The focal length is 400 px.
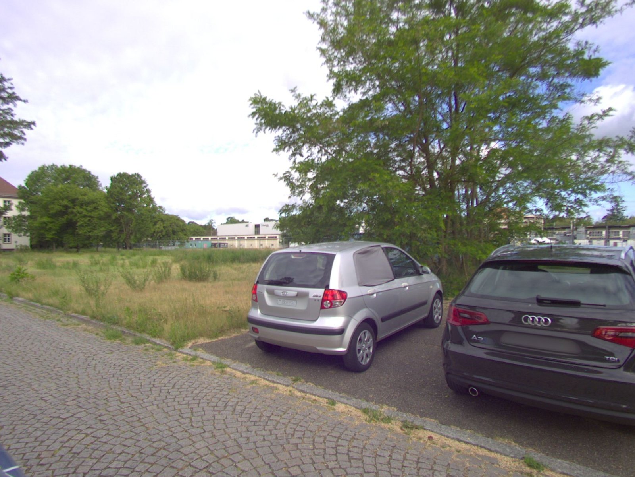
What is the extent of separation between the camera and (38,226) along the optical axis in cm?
5817

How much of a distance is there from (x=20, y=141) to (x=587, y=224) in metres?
66.8

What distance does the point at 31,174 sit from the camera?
76.0 metres

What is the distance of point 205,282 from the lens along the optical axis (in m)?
13.5

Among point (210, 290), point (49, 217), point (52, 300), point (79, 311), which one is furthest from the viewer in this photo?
point (49, 217)

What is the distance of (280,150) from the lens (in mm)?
9118

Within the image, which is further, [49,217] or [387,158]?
[49,217]

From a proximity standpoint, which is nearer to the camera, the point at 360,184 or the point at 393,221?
the point at 360,184

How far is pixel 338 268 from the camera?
5.53 metres

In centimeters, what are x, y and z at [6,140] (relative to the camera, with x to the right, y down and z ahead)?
(-4230, -1298, 5124)

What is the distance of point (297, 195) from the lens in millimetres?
12138

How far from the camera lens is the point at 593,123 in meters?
7.80

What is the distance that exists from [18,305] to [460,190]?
14006 millimetres

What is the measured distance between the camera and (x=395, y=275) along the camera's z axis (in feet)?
18.0

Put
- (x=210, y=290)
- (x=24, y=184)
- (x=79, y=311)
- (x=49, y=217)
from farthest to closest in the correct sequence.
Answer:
(x=24, y=184) → (x=49, y=217) → (x=210, y=290) → (x=79, y=311)

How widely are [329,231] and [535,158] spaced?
15.7 ft

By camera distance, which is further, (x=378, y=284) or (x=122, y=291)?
(x=122, y=291)

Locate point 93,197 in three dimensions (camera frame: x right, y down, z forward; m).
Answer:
(-36.82, -6.59, 62.87)

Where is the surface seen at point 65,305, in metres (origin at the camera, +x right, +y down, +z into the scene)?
(-5.88, 1.53, 8.91)

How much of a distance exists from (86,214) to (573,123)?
65.9 meters

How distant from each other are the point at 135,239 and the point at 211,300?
50176 millimetres

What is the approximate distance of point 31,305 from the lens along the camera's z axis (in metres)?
9.86

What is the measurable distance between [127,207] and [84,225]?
37.4ft
